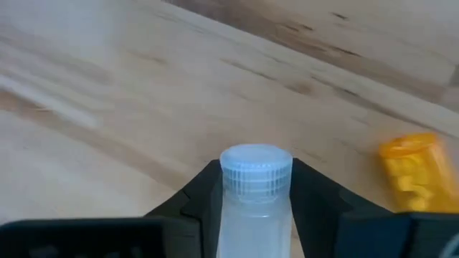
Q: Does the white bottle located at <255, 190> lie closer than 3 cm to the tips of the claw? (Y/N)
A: Y
